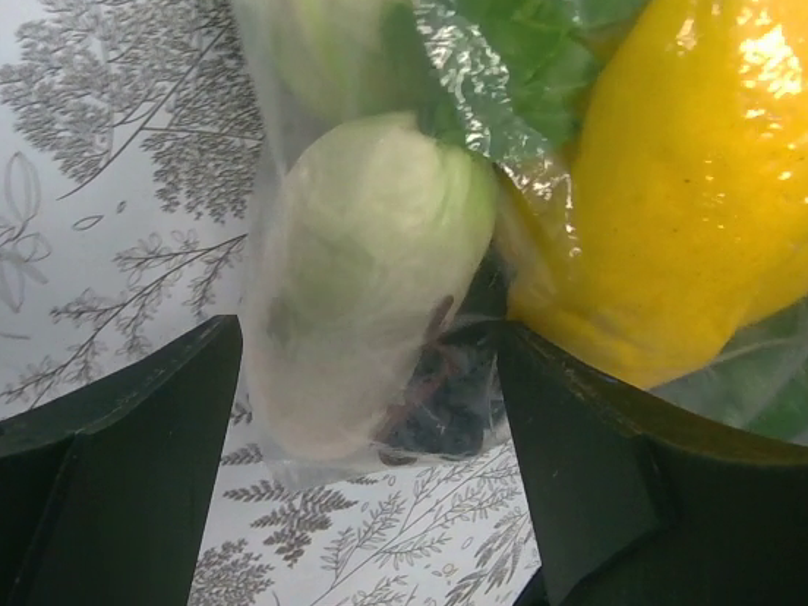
| end effector tip to the bag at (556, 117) distance | 7 centimetres. |
